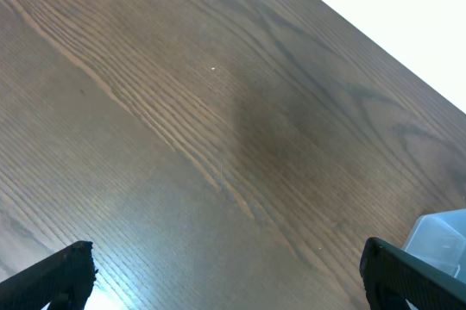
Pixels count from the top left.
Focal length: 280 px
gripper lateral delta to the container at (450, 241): 32.4 cm to the right.
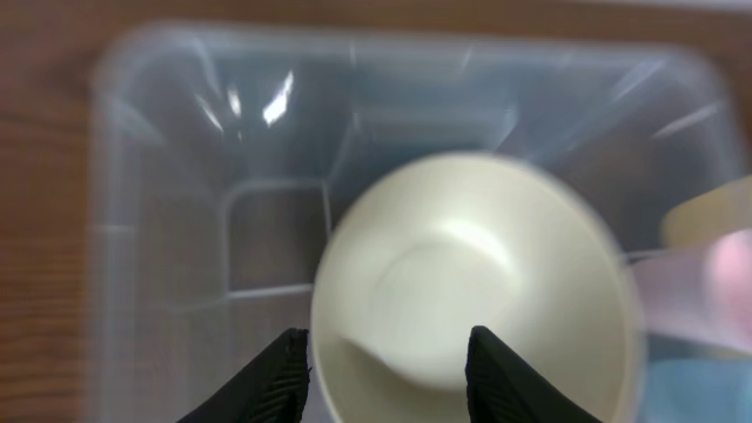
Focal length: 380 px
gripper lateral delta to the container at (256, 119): 5.6 cm to the left.
